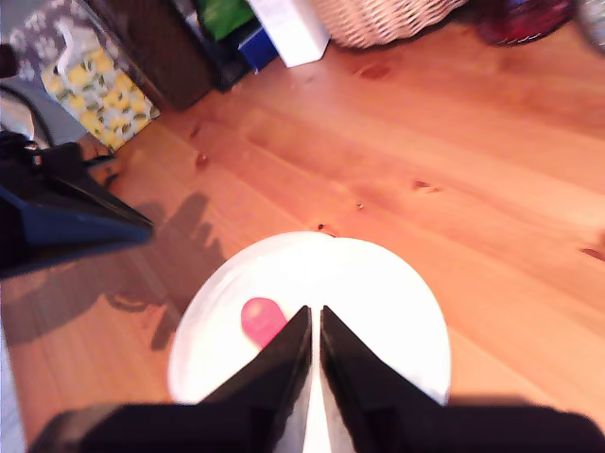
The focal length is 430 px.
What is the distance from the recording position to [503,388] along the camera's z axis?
0.257m

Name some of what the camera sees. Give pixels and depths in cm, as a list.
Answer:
- dome [378, 293]: 32.1 cm

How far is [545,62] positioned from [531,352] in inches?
11.01

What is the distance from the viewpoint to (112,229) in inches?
9.42

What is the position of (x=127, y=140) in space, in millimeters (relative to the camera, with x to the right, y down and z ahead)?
(-286, -137, 684)

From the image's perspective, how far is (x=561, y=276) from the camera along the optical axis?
28.2cm

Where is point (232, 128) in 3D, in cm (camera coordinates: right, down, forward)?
(-10.1, -12.9, 57.0)

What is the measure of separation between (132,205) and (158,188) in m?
0.041

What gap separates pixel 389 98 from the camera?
1.530 ft

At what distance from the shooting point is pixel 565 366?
25.0 centimetres

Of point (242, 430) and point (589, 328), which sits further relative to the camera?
point (589, 328)

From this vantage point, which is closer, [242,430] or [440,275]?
[242,430]

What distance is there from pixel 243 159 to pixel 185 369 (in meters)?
0.262

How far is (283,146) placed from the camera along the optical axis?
498mm

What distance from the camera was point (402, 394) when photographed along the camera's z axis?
0.266 feet

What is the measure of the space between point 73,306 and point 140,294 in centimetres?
9.7

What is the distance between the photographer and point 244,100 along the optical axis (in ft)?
1.974
